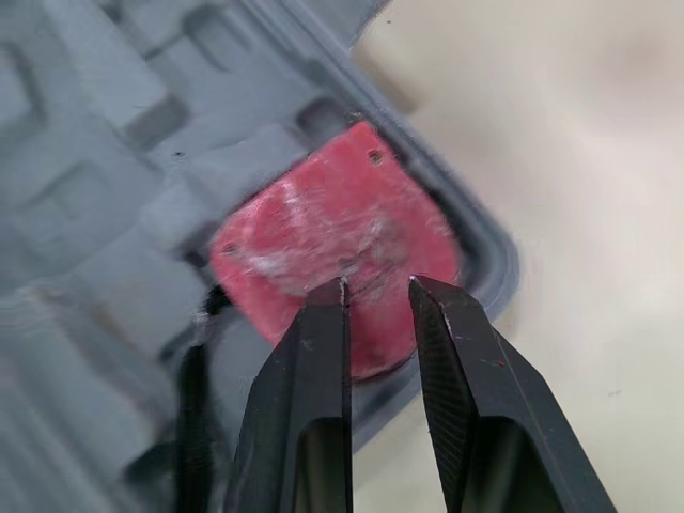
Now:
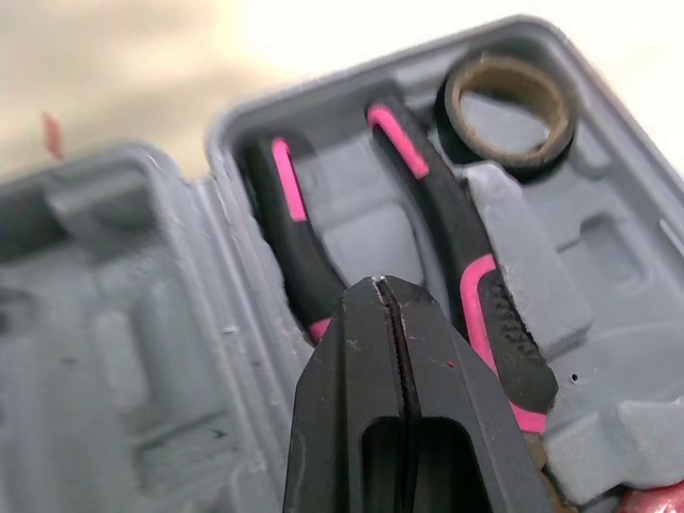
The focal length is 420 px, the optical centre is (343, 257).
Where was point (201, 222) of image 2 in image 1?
out of view
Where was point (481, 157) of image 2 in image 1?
out of view
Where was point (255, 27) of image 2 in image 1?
out of view
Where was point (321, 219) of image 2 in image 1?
out of view
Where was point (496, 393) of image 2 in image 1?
on the gripper
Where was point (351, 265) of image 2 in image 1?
out of view
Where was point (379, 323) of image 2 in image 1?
on the gripper
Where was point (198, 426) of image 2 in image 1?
out of view
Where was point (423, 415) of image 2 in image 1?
on the gripper
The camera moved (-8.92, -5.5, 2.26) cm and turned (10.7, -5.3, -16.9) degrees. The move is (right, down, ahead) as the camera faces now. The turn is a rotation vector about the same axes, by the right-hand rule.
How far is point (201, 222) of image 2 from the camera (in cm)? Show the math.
In image 1: out of view, so can't triangulate
Estimated depth: about 11.1 cm
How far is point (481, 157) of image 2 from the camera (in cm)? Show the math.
In image 1: out of view, so can't triangulate
Estimated depth: about 12.5 cm
